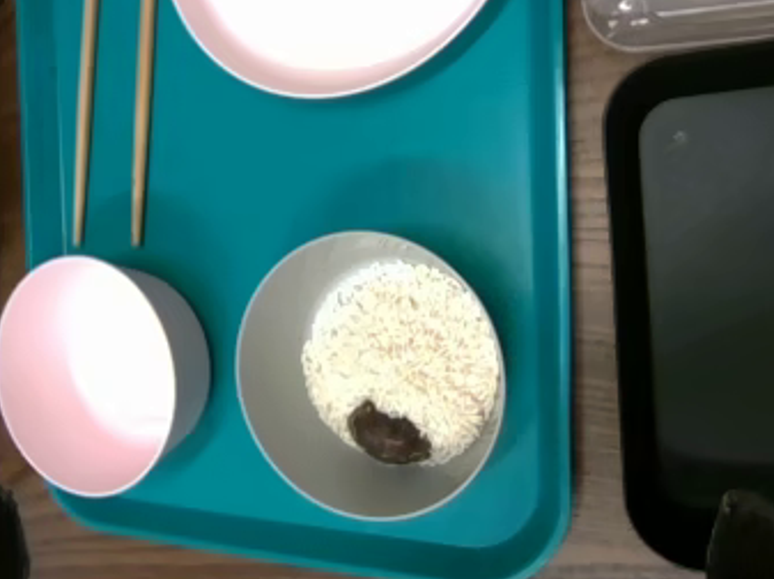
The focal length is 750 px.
Question: Lateral offset direction of the teal tray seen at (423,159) relative to the TCP: left or right? Tell me briefly.
Answer: It's right for the teal tray.

Question: What advance is still needed to bring the fingertips level with the teal tray, in metres? Tell me briefly.
Answer: Something like 0.256 m.

